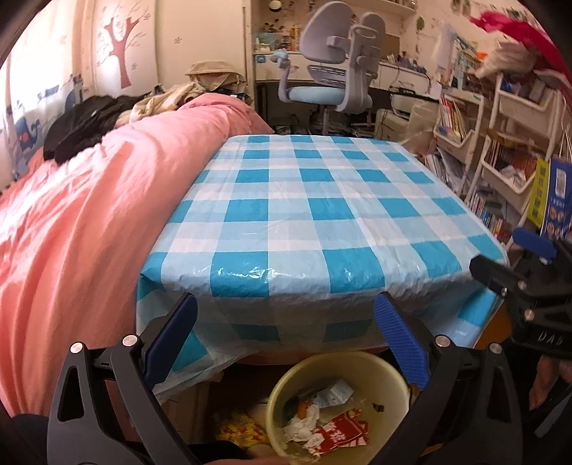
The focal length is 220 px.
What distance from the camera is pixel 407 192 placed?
34.2cm

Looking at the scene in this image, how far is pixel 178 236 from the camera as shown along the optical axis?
248 millimetres

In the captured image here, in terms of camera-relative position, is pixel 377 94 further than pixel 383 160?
Yes

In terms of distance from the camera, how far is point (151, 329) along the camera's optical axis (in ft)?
0.230

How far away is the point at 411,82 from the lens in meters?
1.075

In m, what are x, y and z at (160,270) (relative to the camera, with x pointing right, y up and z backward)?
(-0.132, -0.040, -0.205)

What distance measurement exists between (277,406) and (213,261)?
0.839ft

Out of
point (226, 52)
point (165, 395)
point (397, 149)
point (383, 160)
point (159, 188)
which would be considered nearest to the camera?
point (165, 395)

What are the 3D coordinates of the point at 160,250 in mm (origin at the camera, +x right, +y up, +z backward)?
(-144, -20, -227)

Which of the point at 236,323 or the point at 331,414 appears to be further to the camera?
the point at 331,414

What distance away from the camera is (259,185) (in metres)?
0.349

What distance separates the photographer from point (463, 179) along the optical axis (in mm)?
741

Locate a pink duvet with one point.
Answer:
(72,221)

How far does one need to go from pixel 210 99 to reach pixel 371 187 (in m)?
0.782

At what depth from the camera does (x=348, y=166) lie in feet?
1.383

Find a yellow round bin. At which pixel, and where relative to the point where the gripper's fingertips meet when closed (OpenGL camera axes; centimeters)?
(397, 379), offset (18.0, -19.9, -12.7)

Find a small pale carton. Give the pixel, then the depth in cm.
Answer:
(334, 392), 34.6 cm

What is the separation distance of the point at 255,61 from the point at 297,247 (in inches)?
54.66

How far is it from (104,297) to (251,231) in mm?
186

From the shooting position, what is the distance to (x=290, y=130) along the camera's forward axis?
1.554m
